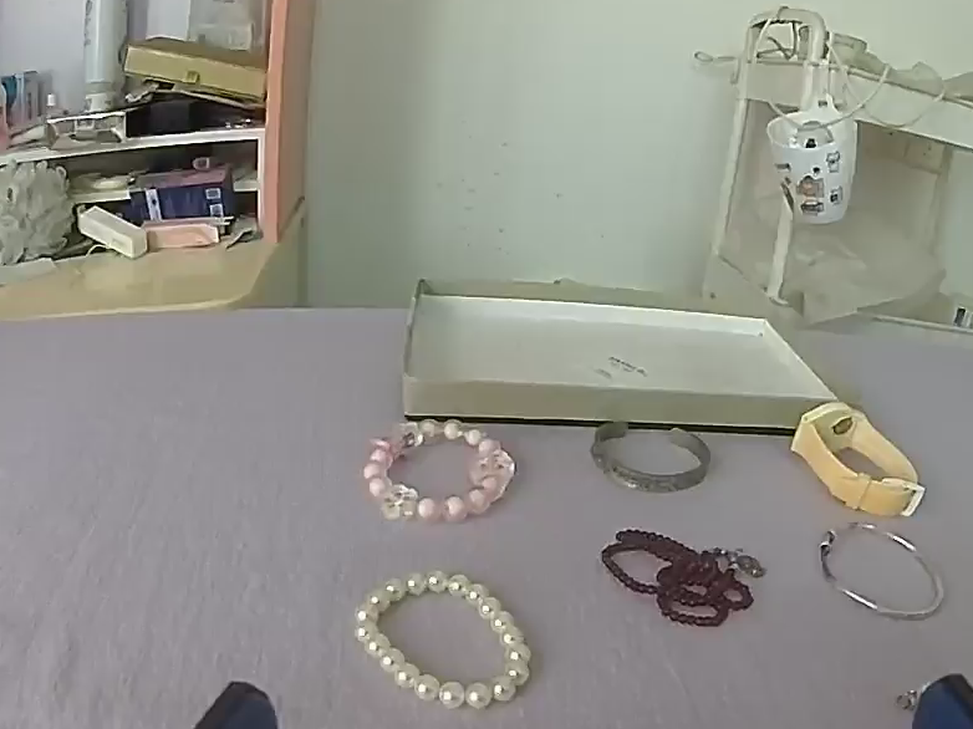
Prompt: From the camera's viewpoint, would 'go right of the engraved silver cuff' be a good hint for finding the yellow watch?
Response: Yes

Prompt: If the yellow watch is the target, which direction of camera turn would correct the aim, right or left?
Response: Right

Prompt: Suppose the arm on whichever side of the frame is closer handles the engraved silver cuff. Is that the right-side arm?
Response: Yes

